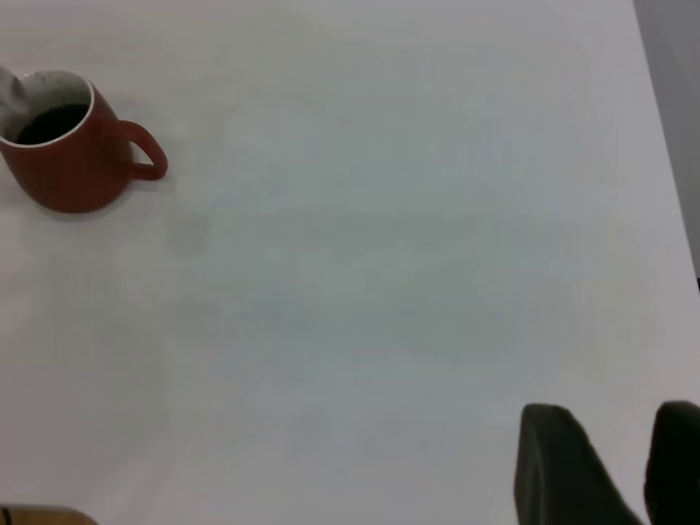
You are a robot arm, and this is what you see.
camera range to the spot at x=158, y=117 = 625 mm
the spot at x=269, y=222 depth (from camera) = 567 mm
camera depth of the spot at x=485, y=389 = 493 mm
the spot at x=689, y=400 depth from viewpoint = 487 mm
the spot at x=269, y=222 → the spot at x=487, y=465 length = 261 mm
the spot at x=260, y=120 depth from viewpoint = 622 mm
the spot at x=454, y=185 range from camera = 582 mm
